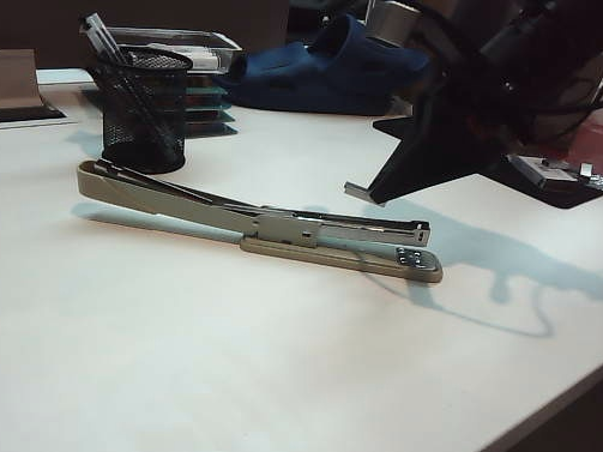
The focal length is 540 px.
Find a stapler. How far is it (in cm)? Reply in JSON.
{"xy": [350, 242], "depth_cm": 43.9}
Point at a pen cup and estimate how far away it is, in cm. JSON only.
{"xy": [145, 90], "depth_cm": 49.6}
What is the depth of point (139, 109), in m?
0.510
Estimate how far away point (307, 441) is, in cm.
27.8
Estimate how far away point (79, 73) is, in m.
0.771
